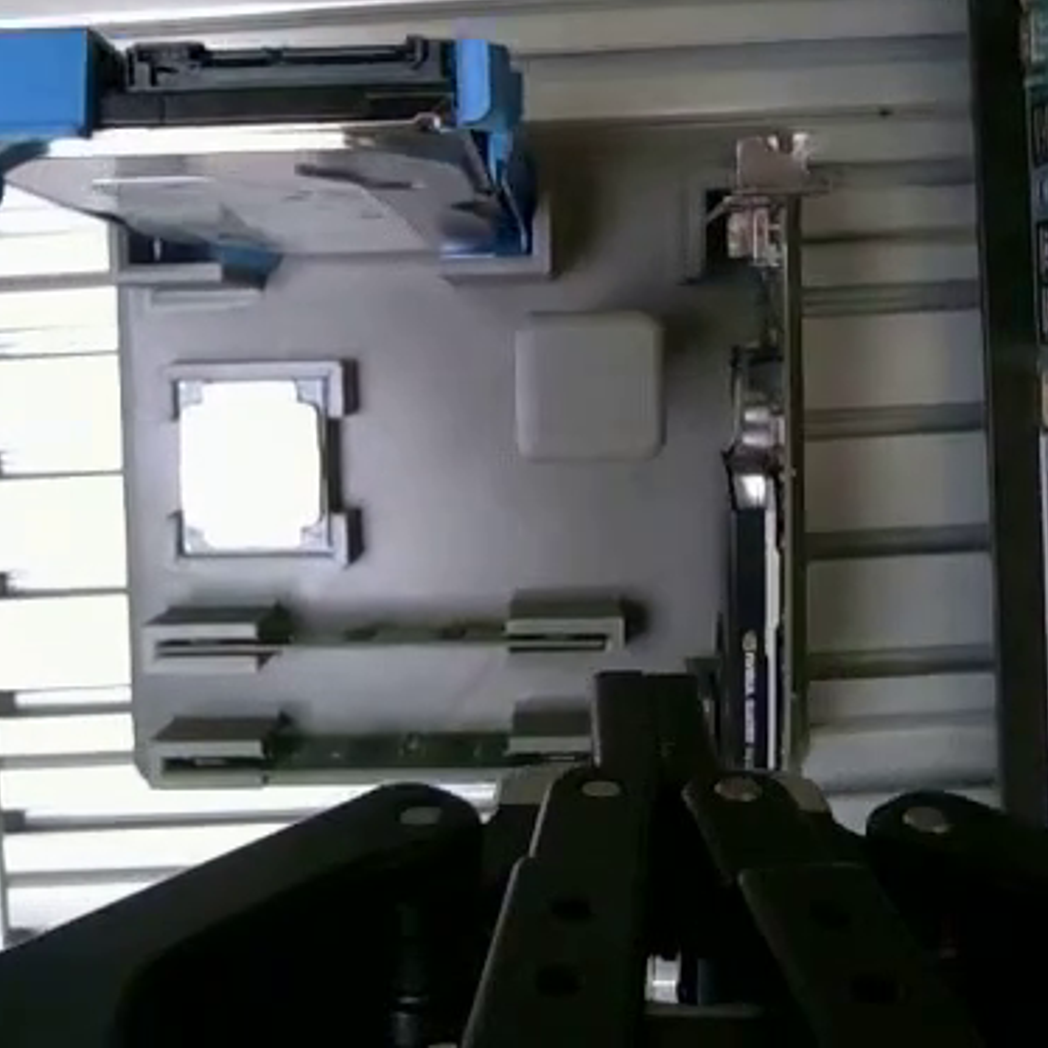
<question>Looking at the square silver processor near (x=256, y=424), how wide is it (millimeters)? Return JSON.</question>
<answer>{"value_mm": 47}</answer>
